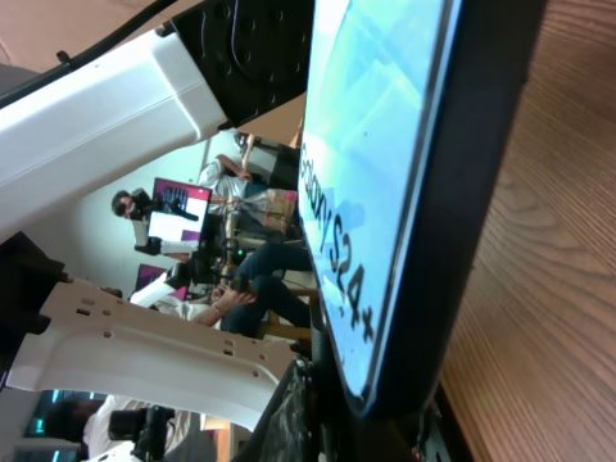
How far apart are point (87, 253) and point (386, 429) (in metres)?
4.244

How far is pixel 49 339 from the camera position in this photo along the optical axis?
0.874 feet

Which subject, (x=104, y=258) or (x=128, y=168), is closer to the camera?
(x=128, y=168)

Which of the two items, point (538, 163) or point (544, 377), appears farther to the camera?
point (538, 163)

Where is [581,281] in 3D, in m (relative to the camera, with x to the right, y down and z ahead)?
(0.200, 0.037, 0.287)

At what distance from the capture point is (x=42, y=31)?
0.667 m

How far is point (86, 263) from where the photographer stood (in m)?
3.861

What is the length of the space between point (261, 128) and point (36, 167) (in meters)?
0.607

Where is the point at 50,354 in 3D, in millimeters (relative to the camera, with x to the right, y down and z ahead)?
(-158, 76, 267)

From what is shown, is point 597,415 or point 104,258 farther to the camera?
point 104,258

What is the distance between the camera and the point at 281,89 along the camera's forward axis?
20.8 centimetres

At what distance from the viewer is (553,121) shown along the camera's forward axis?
34.2 centimetres

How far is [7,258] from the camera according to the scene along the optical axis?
280 mm

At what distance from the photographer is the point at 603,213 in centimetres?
28.1

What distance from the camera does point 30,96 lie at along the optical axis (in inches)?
8.19

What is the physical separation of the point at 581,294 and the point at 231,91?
273 millimetres

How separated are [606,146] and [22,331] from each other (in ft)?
1.347

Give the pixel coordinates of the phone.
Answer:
[380, 167]
